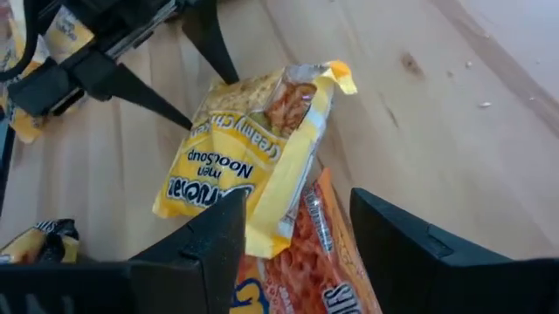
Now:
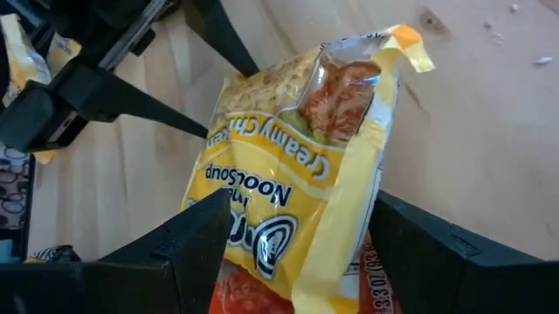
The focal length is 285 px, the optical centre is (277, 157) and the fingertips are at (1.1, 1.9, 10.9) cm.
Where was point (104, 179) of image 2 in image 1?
[96, 160]
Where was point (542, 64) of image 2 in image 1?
[484, 107]
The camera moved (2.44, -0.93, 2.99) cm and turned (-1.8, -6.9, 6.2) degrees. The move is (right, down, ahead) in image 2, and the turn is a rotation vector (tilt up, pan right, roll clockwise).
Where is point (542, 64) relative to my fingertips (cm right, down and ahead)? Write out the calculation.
Match in image 1: (484, 107)
Lens distortion: small
With the camera's turn undone = (484, 107) rotated by (1.8, 6.9, -6.2) degrees = (535, 65)
Parallax in x = 535 − 542 = -7 px, too small to triangulate
Estimated depth ≈ 11.8 cm
Right of the camera = (x − centre x) × depth ÷ focal length = (542 − 277) × 11.8 ÷ 285 = 11.0 cm
Down from the camera = (y − centre y) × depth ÷ focal length = (64 − 157) × 11.8 ÷ 285 = -3.9 cm
Offset = (right, down, depth) − fingertips = (11.0, -3.9, 11.8) − (1.1, 1.9, 10.9) = (9.9, -5.8, 0.9) cm
Between the fingers? no
